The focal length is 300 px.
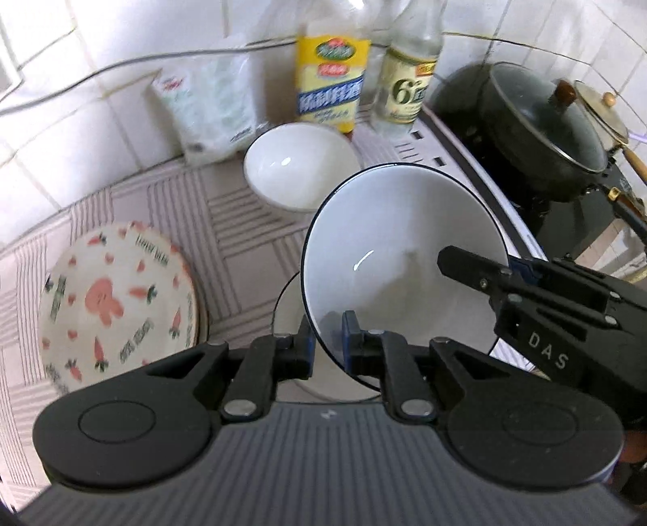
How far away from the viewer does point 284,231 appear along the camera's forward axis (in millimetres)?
329

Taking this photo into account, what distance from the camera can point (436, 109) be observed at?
1.703 feet

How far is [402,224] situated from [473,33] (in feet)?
1.496

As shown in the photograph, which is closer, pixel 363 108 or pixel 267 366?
pixel 267 366

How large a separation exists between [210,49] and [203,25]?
0.031 meters

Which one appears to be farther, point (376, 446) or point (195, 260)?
point (195, 260)

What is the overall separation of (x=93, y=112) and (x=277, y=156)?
0.231m

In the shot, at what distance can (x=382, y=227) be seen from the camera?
0.170m

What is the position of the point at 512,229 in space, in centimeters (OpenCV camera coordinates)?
(26.1, -3.8, 36.6)

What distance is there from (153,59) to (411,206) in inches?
11.83

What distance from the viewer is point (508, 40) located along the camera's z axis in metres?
0.397

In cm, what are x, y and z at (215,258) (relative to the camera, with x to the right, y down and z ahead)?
(-11.4, 0.1, 30.8)

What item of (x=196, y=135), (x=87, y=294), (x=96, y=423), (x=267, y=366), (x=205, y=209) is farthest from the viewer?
(x=205, y=209)

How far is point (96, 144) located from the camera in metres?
0.281

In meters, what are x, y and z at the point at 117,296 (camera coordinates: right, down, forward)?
(-0.207, 0.040, 0.255)

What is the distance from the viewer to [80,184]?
0.309m

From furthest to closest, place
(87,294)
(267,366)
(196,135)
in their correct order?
1. (196,135)
2. (87,294)
3. (267,366)

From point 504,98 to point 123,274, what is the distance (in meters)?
0.525

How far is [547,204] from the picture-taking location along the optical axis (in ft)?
1.476

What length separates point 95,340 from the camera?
0.234 metres

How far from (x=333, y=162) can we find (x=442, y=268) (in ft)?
0.650

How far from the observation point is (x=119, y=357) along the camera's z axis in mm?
231

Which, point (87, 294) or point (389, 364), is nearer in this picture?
point (389, 364)
